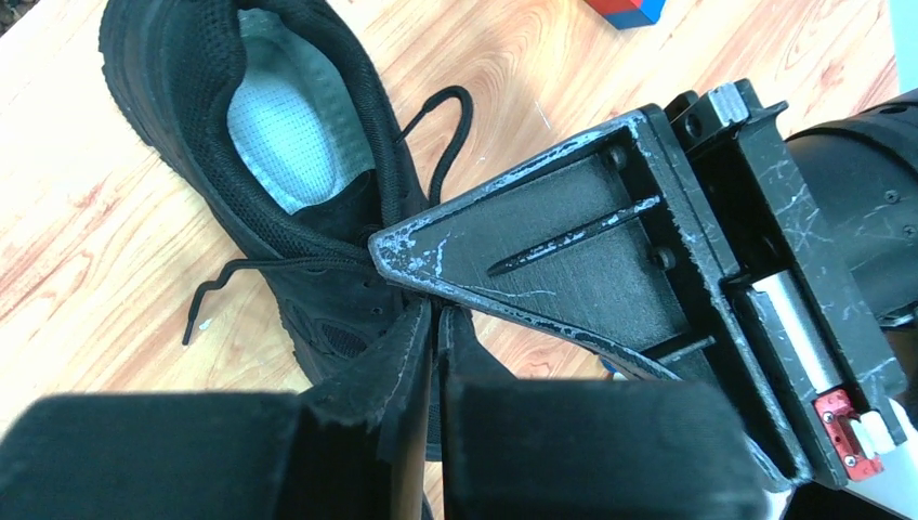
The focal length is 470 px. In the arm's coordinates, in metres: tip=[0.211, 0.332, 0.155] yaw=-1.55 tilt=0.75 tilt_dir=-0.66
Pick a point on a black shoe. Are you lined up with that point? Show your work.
Black shoe: at (285, 152)
Going straight down, the gripper lands at: (321, 223)
Offset right in the image ≈ -0.029 m
Offset up in the image ≈ 0.049 m
Image right, in the arm's axes = (cos(yaw), sin(yaw)) = (cos(-1.55), sin(-1.55)) = (0.021, -1.000)
Image up, in the arm's axes = (-sin(yaw), cos(yaw)) = (1.000, 0.021)
Move = offset right × image right + offset up × image up = -0.029 × (0.021, -1.000) + 0.049 × (1.000, 0.021) = (0.048, 0.030) m
Goal = tip + move = (0.211, 0.332) + (0.048, 0.030) = (0.259, 0.362) m
Distance to move = √(0.048² + 0.030²) = 0.057 m
Lined up (within 0.02 m)? 0.057 ≥ 0.02, so no
